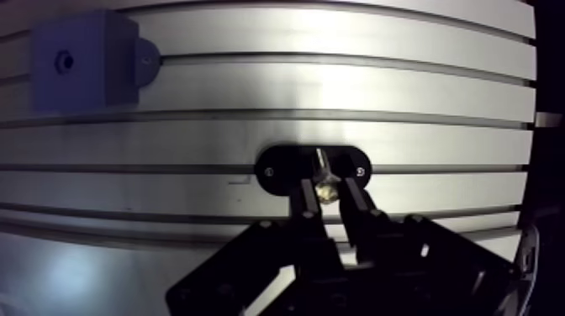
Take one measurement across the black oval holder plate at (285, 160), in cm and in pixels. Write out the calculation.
Physical size ≈ 10.4 cm
Edges: (254, 170), (371, 170)
Size in pixels = 371 - 254 = 117 px
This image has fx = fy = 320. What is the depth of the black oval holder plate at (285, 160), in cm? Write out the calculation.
Distance from the camera = focal length · physical size / size in pixels = 320 · 10.4 / 117 = 28.4 cm
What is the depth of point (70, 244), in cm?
29.4
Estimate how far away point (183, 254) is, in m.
0.300
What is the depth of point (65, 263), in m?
0.301
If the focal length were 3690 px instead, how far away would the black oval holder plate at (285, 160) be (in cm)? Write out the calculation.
Distance from the camera = focal length · physical size / size in pixels = 3690 · 10.4 / 117 = 328.0 cm
